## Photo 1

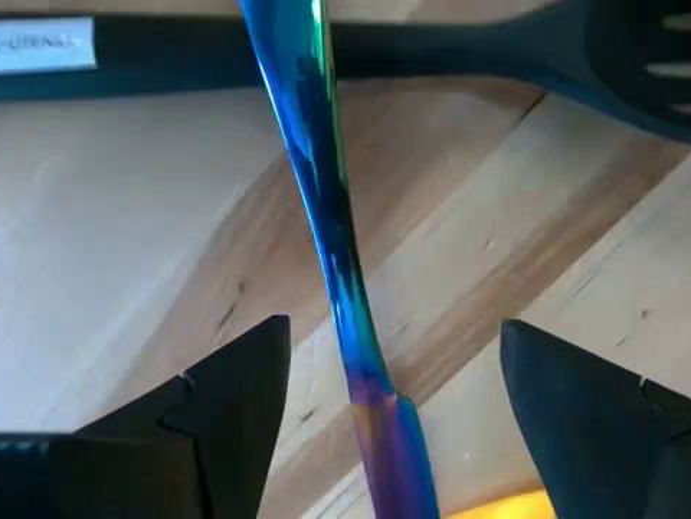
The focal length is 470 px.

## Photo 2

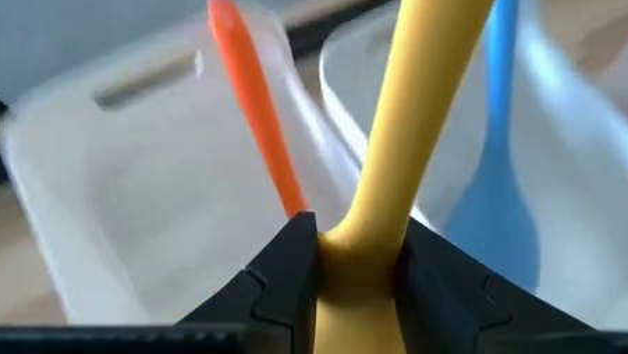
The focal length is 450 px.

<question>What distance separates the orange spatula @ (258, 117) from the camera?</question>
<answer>~231 millimetres.</answer>
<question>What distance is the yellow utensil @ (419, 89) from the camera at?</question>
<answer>~63 millimetres.</answer>
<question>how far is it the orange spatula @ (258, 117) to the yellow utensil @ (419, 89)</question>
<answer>~174 millimetres.</answer>
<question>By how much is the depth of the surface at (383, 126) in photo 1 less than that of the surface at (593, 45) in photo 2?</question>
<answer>197 millimetres.</answer>
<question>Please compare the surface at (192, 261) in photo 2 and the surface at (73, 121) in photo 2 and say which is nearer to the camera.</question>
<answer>The surface at (73, 121) in photo 2.</answer>
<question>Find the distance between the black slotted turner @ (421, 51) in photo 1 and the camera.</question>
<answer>~111 millimetres.</answer>
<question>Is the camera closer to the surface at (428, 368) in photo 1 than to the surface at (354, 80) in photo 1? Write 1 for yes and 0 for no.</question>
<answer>0</answer>
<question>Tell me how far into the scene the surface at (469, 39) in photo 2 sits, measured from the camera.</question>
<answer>~60 millimetres.</answer>
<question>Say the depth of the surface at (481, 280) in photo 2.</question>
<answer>~72 millimetres.</answer>
